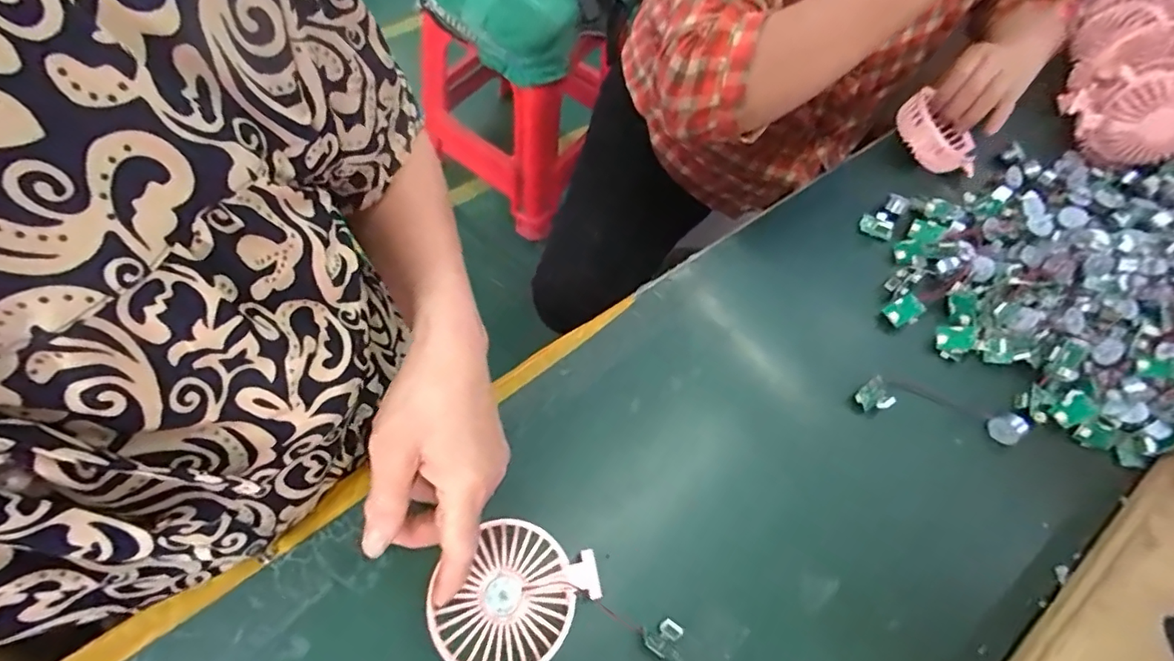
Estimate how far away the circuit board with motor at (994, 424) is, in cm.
44.4
